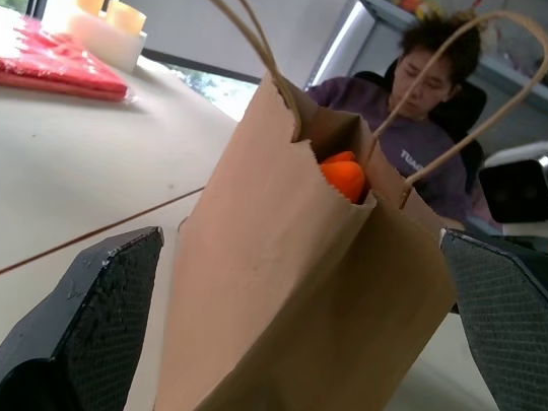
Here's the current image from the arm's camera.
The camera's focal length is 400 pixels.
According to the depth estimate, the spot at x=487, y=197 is 26.9 cm from the camera.
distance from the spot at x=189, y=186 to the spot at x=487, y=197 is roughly 27.6 cm
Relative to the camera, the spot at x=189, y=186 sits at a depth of 42.0 cm.
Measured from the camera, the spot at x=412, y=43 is 104.1 cm away.
